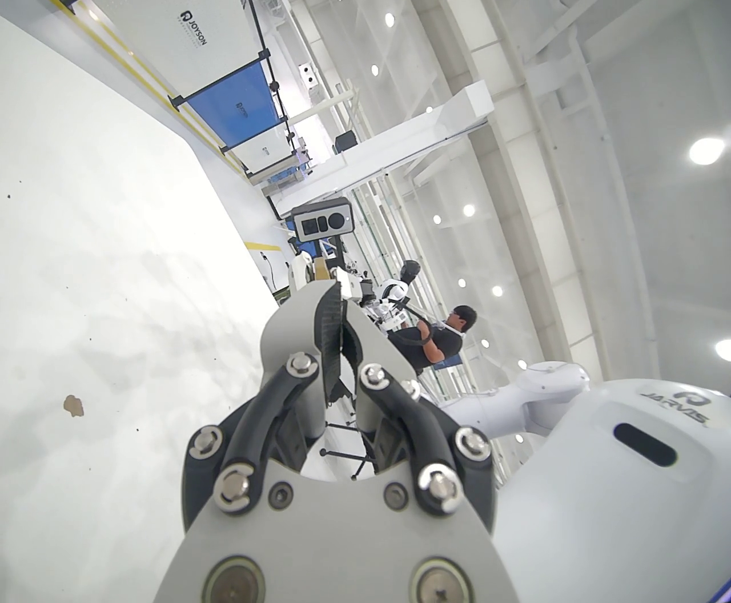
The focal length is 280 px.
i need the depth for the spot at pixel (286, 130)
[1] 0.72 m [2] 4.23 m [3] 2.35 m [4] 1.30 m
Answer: 2
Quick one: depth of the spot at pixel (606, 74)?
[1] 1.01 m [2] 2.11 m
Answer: 2
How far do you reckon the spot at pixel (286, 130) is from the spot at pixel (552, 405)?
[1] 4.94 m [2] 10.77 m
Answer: 1
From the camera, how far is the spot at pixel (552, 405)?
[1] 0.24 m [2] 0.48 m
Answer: 2
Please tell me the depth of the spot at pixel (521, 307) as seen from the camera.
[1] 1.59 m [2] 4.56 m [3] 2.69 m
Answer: 2
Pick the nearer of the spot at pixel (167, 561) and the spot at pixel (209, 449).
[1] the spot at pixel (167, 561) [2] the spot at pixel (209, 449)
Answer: 2
